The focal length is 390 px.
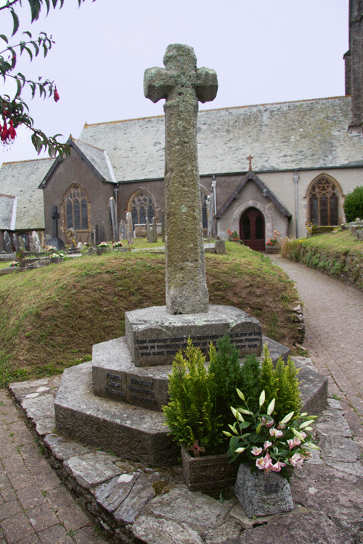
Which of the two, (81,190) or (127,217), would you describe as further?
(81,190)

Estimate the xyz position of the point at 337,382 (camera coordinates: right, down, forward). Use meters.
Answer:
(2.18, 1.54, 5.48)

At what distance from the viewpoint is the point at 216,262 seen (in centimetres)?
939

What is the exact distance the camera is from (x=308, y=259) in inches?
668

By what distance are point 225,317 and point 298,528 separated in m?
2.15

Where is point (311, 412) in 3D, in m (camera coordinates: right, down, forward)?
(1.34, 1.45, 4.07)

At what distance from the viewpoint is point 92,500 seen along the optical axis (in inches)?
116

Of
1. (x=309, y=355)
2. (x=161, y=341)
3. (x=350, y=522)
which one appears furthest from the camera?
(x=309, y=355)

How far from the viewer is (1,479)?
135 inches

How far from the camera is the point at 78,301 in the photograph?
281 inches

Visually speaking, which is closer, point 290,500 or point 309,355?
point 290,500

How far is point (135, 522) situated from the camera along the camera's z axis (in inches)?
103

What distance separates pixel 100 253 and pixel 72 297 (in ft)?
14.1

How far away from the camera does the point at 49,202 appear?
2636 centimetres

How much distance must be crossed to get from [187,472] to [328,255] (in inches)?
520

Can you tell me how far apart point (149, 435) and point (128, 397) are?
2.21 ft

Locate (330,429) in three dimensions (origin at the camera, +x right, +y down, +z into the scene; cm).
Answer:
(145, 153, 382)

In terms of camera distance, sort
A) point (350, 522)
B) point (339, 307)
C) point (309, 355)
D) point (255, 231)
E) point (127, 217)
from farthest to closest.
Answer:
point (255, 231), point (127, 217), point (339, 307), point (309, 355), point (350, 522)

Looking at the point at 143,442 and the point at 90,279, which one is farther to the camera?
the point at 90,279

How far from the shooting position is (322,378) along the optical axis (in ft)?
14.9

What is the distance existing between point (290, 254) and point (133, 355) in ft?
54.3

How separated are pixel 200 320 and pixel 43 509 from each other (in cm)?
217

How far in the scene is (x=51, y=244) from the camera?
2078 cm
